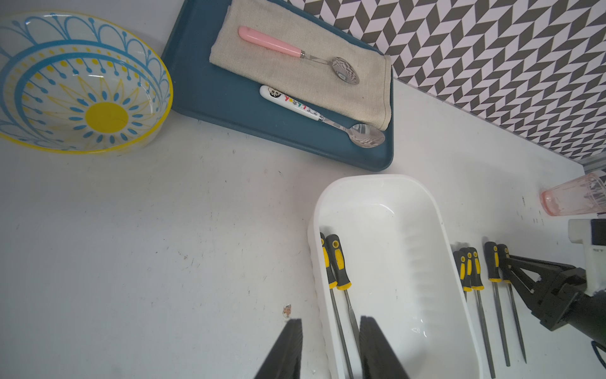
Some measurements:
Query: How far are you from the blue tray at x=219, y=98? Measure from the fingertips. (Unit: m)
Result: 0.283 m
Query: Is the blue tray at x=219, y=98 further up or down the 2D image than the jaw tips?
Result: Up
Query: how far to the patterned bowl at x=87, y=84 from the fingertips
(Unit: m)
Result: 0.318 m
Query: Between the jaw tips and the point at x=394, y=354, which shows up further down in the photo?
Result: The point at x=394, y=354
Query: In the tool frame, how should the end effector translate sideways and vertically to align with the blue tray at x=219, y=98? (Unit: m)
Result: Left 0.126 m, up 0.074 m
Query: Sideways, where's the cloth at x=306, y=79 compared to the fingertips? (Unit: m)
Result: Left 0.014 m
